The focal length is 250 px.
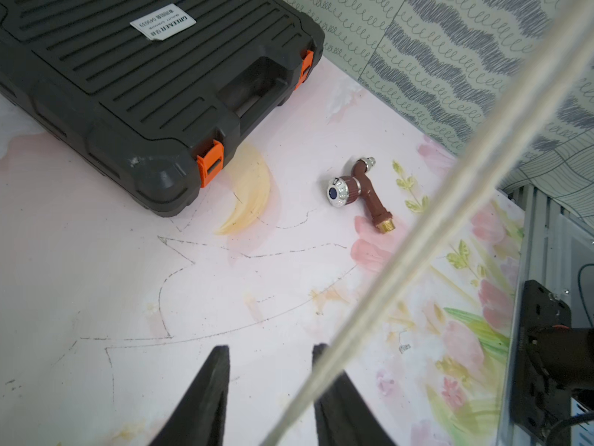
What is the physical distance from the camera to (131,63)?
0.810 ft

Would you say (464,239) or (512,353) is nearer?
(512,353)

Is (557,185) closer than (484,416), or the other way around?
(484,416)

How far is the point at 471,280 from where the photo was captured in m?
0.40

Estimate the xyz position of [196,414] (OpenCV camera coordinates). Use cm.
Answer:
(-2.6, 4.6, 6.2)

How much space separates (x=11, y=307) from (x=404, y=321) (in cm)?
42.0

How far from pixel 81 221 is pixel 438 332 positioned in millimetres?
446

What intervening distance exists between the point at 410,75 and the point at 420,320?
1.430 feet

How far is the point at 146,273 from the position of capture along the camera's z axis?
0.25 meters

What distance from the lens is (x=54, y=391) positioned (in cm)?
19.4

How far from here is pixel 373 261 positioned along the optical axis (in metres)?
0.35

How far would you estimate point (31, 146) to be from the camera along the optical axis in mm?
253

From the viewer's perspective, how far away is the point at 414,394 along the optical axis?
0.31m

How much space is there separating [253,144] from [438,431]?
397mm

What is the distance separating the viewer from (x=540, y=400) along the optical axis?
1.134ft

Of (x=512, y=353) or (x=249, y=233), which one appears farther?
(x=512, y=353)

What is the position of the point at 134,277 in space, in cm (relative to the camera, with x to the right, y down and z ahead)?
(-17.1, 5.3, 24.6)

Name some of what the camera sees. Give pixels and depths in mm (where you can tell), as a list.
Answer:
- brown tap (358,188): 351 mm
- black ribbed case (134,77): 242 mm
- cord (420,228)
